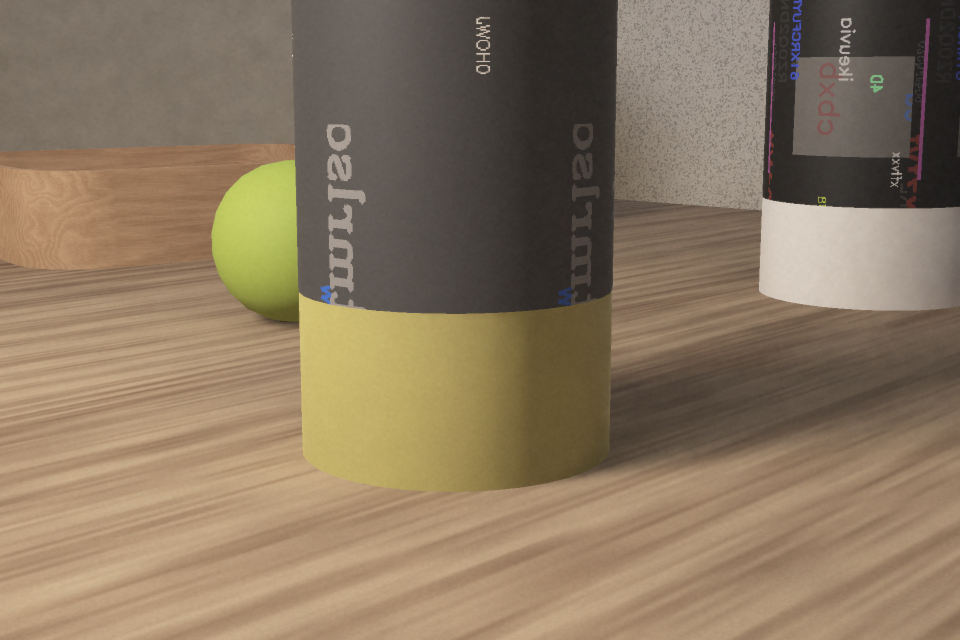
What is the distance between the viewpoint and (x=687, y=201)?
1.217m

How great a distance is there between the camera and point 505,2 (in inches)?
10.93

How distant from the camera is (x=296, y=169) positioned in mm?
310

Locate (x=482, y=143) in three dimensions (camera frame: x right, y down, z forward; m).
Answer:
(0.001, -0.037, 0.282)

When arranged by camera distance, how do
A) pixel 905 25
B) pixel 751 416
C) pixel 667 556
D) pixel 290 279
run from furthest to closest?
pixel 905 25 → pixel 290 279 → pixel 751 416 → pixel 667 556

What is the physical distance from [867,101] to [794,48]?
0.124ft

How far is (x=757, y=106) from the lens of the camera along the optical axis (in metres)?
1.155

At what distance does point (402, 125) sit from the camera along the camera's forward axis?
28.2cm

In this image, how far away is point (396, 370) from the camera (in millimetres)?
292

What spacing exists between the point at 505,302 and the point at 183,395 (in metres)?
0.134

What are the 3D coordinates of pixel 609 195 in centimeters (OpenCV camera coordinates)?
(3.0, -2.9, 30.9)

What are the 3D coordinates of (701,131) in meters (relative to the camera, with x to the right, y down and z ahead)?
(0.199, -0.169, 1.197)

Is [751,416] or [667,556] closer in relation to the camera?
[667,556]

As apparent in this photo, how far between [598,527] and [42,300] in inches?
13.59

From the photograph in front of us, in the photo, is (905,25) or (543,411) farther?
(905,25)

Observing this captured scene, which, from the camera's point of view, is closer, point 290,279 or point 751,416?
point 751,416

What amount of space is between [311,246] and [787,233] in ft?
0.945

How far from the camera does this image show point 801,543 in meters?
0.263

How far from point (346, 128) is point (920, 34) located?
0.978ft

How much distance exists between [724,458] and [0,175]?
1.493 feet

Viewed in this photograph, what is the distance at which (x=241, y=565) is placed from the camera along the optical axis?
0.251 meters

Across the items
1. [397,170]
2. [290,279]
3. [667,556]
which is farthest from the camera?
[290,279]

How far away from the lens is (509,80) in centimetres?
28.1
